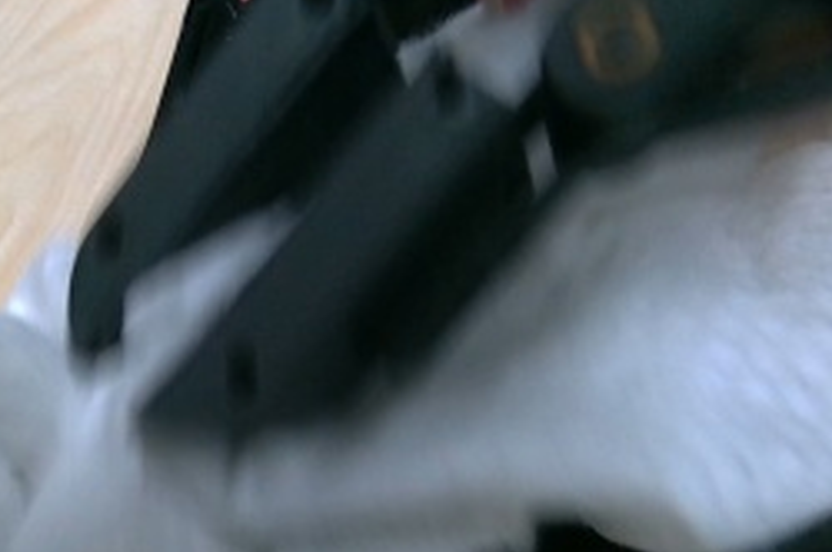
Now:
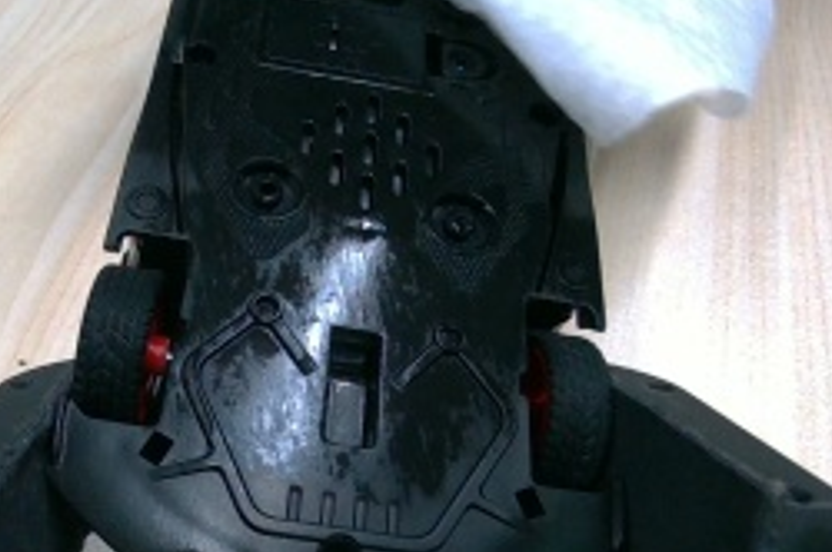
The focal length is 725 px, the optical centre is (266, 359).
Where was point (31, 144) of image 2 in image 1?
out of view
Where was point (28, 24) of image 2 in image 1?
out of view
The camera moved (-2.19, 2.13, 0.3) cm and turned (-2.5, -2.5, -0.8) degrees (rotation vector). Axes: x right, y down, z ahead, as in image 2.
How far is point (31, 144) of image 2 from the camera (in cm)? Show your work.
Same point in image 1: out of view, so can't triangulate
Estimated depth: about 16.5 cm
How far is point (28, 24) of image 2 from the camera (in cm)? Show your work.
Same point in image 1: out of view, so can't triangulate
Estimated depth: about 19.0 cm
